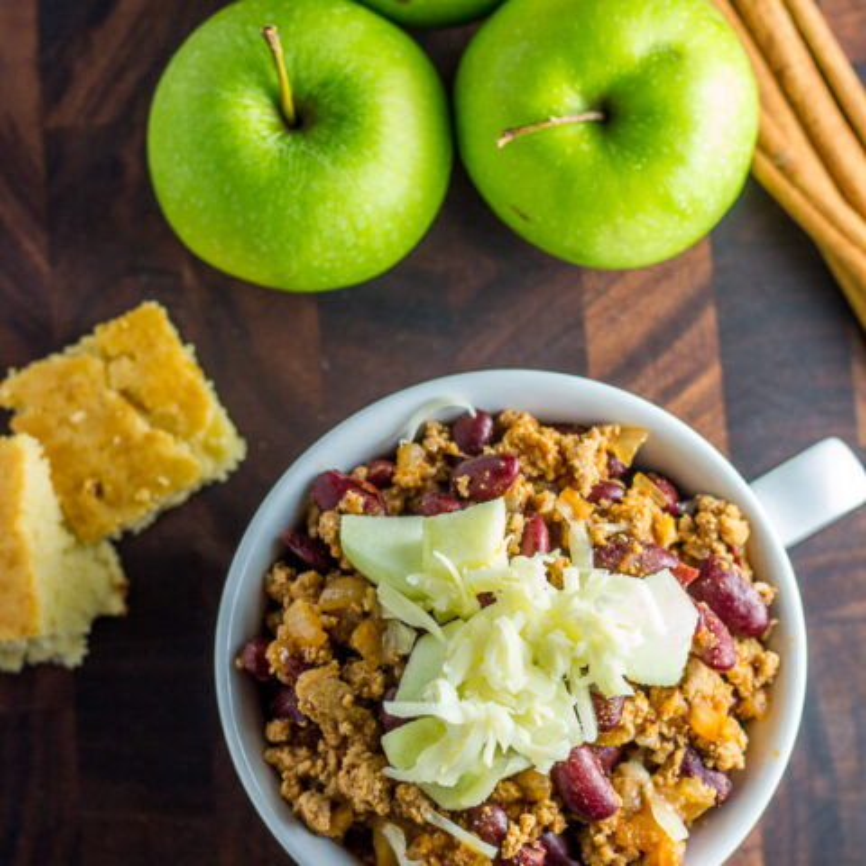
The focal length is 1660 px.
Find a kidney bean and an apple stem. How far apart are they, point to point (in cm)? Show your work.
Kidney bean: at (632, 556), depth ≈ 34.2 cm
Apple stem: at (547, 125), depth ≈ 37.4 cm
Offset in the image plane ≈ 9.6 cm
Depth offset = 37.4 - 34.2 = 3.2 cm
Distance = √(offset in the image plane² + depth offset²) = √(9.6² + 3.2²) = 10.1 cm
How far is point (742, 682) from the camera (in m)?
0.356
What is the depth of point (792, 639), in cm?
35.8
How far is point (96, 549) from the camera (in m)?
0.426
